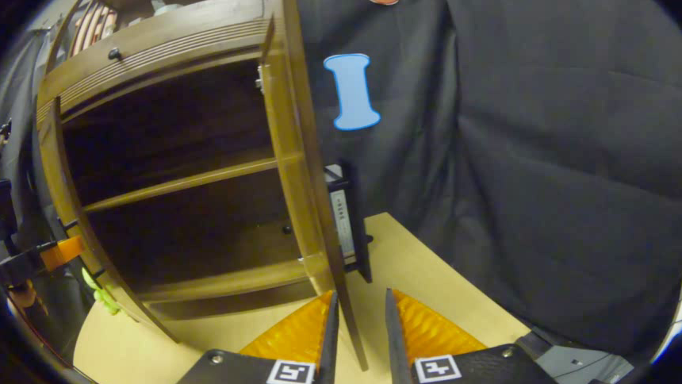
[INFO] depth at the point at (477, 129): 36.6 inches
[INFO] measured depth of the point at (352, 289): 25.5 inches
[INFO] the point at (383, 86) camera distance: 36.1 inches
[INFO] viewer distance to the pale wooden table @ (434, 270): 25.5 inches
[INFO] straight-line distance the pale wooden table @ (434, 270) to the point at (477, 129): 27.2 inches
